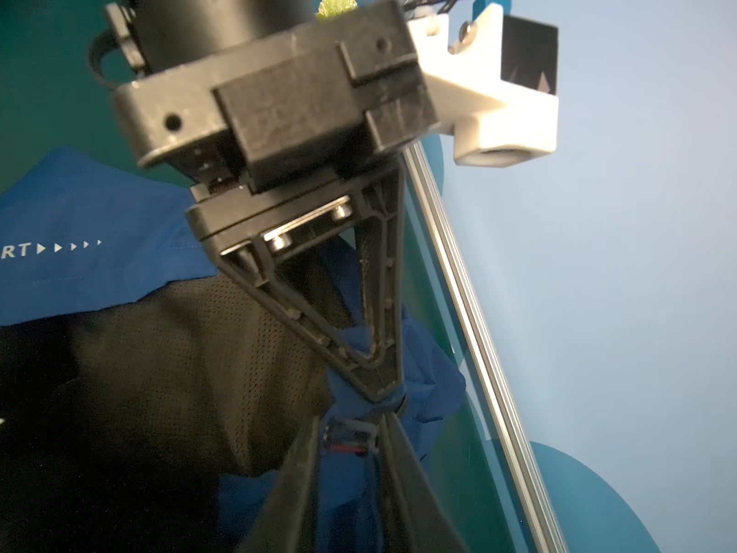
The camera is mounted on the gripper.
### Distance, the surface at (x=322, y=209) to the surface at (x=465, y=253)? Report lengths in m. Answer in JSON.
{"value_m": 0.55}

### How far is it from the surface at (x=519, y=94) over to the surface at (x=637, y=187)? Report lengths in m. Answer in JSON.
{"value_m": 0.42}

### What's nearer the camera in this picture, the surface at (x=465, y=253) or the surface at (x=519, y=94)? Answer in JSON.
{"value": "surface at (x=519, y=94)"}

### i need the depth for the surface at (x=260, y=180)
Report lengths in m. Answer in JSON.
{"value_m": 0.08}

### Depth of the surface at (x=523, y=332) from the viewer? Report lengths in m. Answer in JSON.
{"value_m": 0.54}

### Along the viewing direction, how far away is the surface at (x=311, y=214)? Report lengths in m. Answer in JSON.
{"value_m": 0.09}

